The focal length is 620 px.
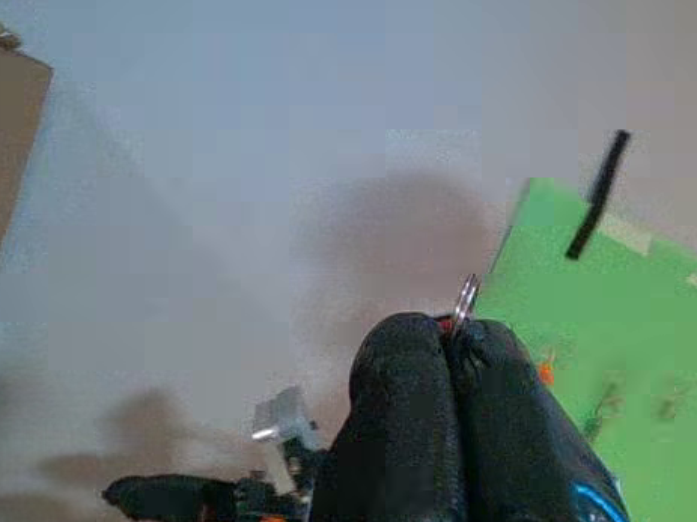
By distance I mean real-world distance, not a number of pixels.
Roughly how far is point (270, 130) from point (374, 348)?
1.354ft

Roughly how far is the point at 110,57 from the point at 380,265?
0.840 ft

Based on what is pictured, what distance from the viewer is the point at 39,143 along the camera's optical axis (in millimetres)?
437

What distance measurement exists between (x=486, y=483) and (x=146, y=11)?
0.449 metres

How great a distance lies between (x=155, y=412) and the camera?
1.663 feet

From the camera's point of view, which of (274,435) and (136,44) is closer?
(274,435)

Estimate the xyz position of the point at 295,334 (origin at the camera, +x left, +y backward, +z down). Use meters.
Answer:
(0.045, -0.524, 0.064)

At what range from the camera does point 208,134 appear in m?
0.467

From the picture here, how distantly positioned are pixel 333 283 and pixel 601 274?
9.77 inches

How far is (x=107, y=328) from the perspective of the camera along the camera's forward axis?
18.89 inches

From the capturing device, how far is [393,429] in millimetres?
65

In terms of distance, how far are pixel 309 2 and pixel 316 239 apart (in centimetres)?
18.0

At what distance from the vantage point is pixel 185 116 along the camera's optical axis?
0.460 m

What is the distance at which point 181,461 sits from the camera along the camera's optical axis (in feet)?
1.716

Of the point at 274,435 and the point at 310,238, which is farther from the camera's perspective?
the point at 310,238

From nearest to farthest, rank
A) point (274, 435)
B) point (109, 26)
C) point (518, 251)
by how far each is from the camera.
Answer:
point (274, 435)
point (109, 26)
point (518, 251)

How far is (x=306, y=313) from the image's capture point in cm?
52.3

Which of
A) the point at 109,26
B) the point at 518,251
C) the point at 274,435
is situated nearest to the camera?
the point at 274,435

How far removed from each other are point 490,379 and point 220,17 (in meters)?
0.435

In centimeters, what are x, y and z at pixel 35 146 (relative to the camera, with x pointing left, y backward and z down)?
(21.5, -43.7, -7.8)

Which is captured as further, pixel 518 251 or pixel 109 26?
pixel 518 251

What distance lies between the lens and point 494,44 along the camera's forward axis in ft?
1.653

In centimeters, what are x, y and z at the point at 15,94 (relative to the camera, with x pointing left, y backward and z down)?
(19.2, -37.1, -9.6)
